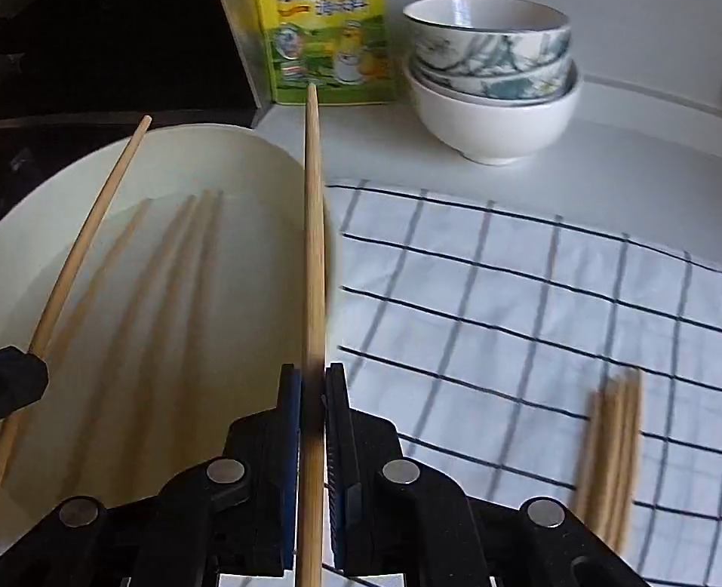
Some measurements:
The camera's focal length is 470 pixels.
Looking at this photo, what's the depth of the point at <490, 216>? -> Approx. 29.3 centimeters
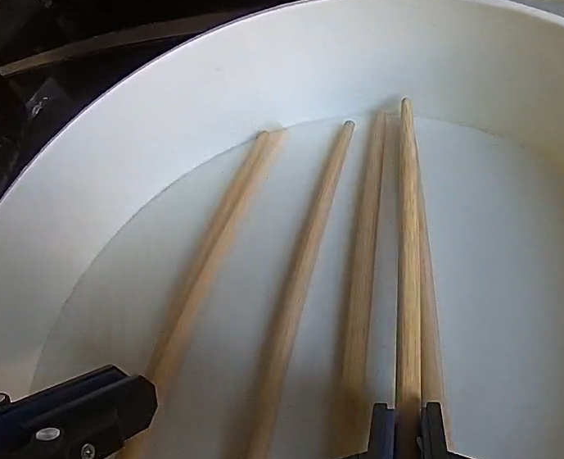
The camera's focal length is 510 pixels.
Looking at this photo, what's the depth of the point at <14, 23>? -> Approx. 56.6 centimeters
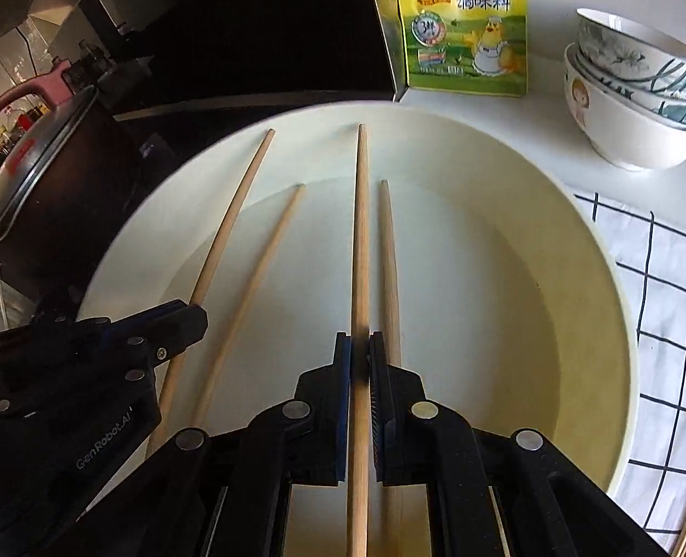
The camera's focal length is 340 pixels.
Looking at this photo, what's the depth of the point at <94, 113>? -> Approx. 19.1 centimeters
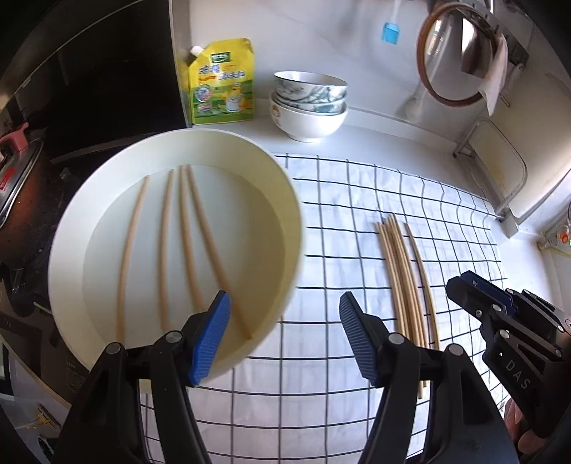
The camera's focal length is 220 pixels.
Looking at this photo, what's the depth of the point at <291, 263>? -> Approx. 19.1 centimeters
